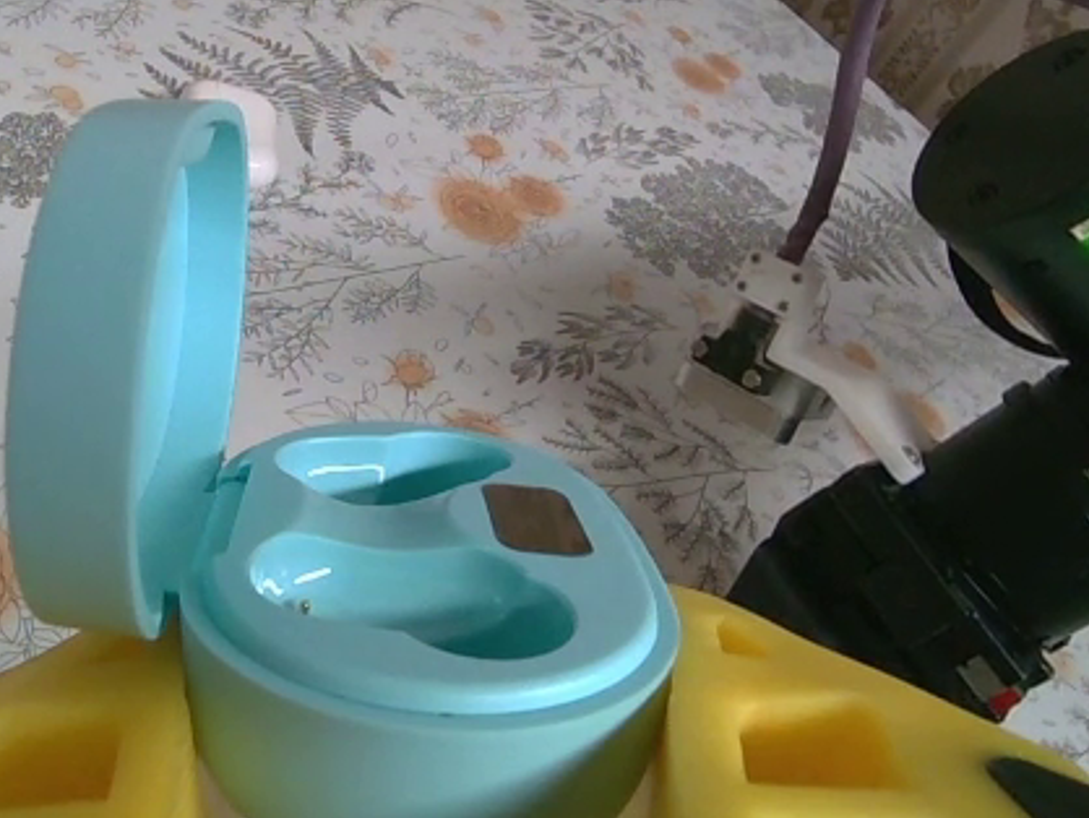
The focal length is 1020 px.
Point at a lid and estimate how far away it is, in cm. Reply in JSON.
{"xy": [131, 293], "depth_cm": 5.9}
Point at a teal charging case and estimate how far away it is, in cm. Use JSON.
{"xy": [467, 764], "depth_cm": 6.3}
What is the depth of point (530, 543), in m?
0.086
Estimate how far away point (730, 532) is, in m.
0.399
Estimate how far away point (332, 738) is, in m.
0.064
